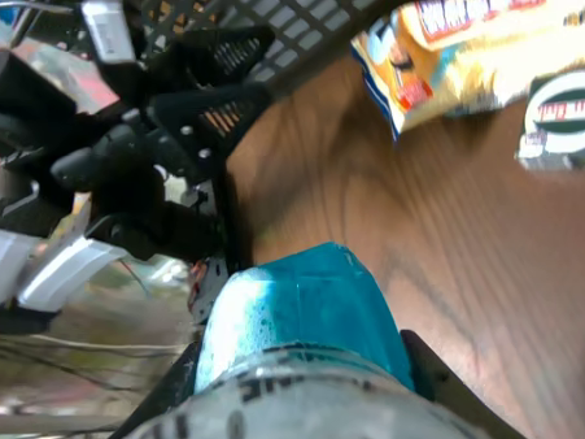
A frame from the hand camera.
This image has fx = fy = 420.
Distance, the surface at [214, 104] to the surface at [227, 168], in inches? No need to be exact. 10 inches
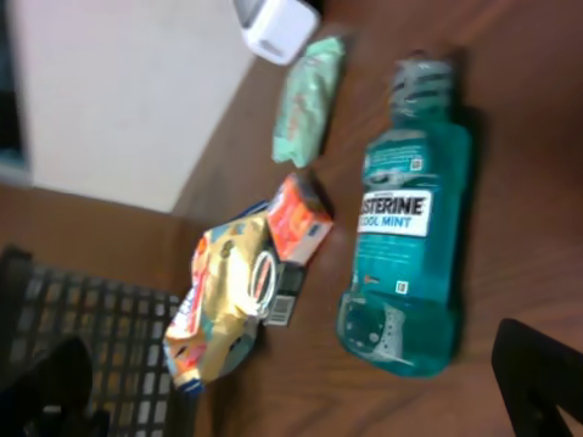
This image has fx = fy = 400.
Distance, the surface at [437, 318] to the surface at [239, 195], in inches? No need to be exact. 16 inches
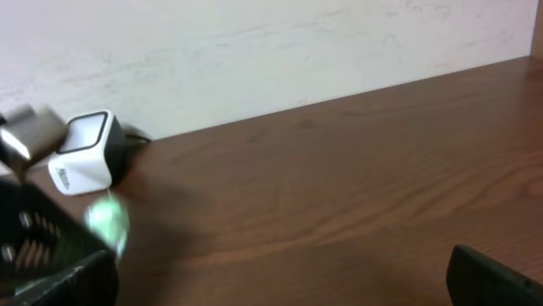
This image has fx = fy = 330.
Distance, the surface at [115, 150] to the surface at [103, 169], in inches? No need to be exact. 2 inches
